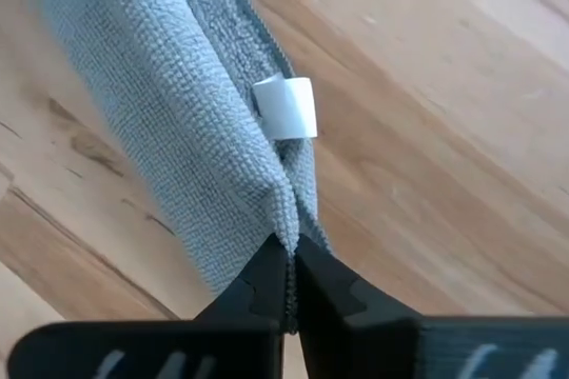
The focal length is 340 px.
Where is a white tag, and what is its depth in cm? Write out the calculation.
Position in the image: (286, 107)
Edges: (280, 73), (288, 139)
Size in the image = sqrt((288 - 280)^2 + (139 - 73)^2) = 66 px
Actual size ≈ 2.7 cm
Distance from the camera = focal length * actual size / size in the image = 340 * 2.7 / 66 = 13.9 cm
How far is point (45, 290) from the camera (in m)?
0.17
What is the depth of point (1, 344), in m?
0.18
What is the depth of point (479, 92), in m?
0.12
